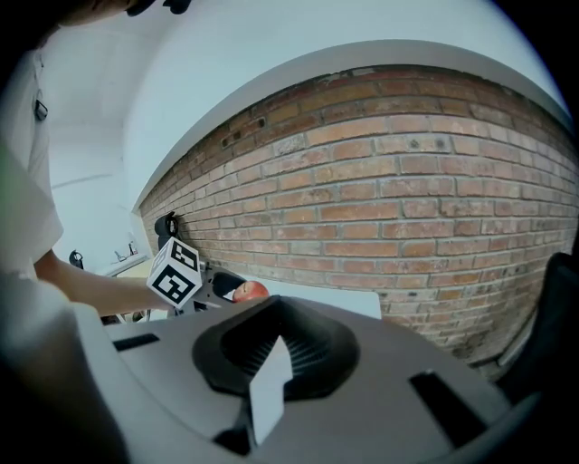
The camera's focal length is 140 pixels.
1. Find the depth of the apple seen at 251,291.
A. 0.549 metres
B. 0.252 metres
B.
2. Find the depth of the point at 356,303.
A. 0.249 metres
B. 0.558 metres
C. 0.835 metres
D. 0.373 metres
D.
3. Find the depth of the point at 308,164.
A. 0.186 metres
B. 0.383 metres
B.
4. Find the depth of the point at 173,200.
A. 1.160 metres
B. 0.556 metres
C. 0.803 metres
C.
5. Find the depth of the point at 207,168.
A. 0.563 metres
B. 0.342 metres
A.
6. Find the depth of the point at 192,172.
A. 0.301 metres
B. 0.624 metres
B.
